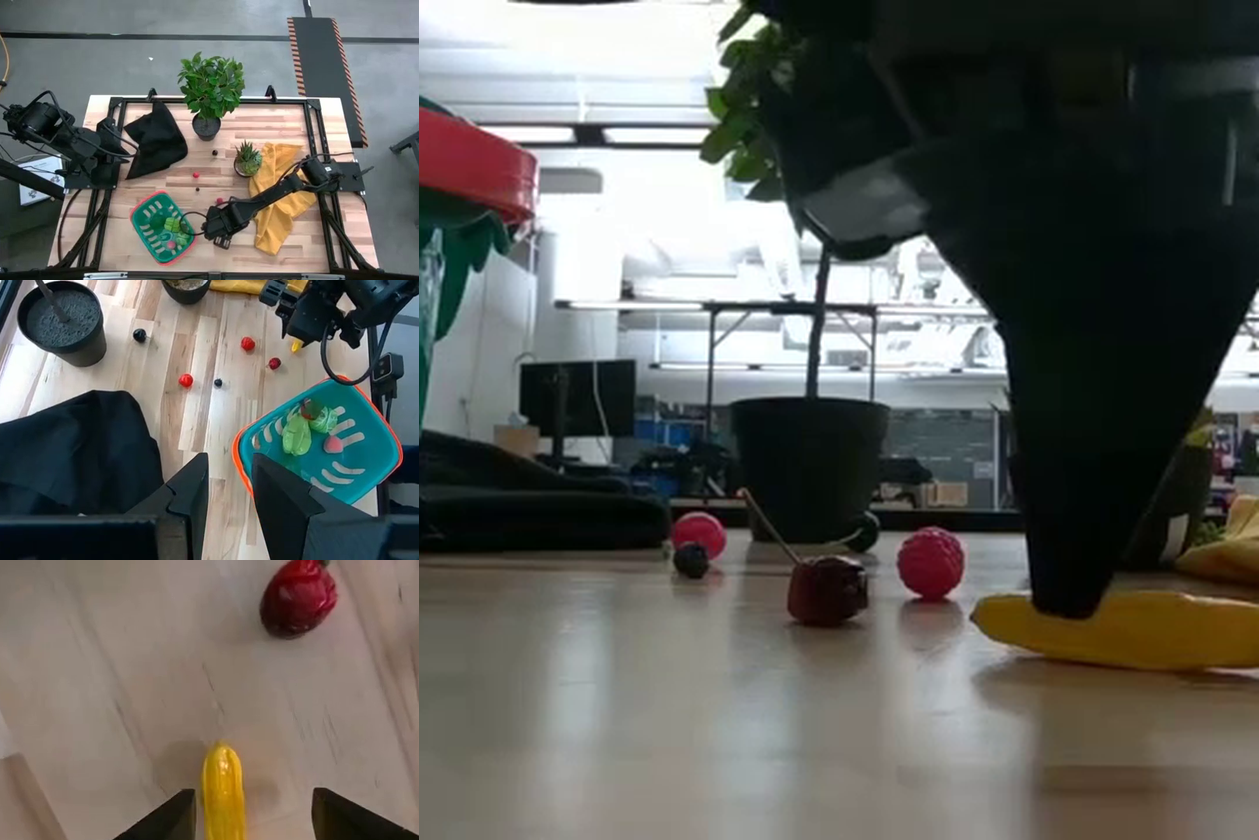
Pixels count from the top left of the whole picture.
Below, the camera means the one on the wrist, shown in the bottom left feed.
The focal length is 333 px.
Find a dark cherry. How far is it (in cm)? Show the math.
Position in the image: (298, 598)
Edge pixels: (261, 618), (331, 577)
Apparent size = √((331 - 261)² + (618 - 577)²) = 81 px
True size ≈ 2.2 cm
Depth = focal length · true size / apparent size = 333 · 2.2 / 81 = 9.0 cm
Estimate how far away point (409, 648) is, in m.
0.11
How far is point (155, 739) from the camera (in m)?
0.12
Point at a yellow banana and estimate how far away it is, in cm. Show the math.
Position in the image: (224, 829)
Edge pixels: (205, 832), (246, 830)
Apparent size = √((246 - 205)² + (832 - 830)²) = 41 px
True size ≈ 1.4 cm
Depth = focal length · true size / apparent size = 333 · 1.4 / 41 = 11.4 cm
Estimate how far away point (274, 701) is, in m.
0.11
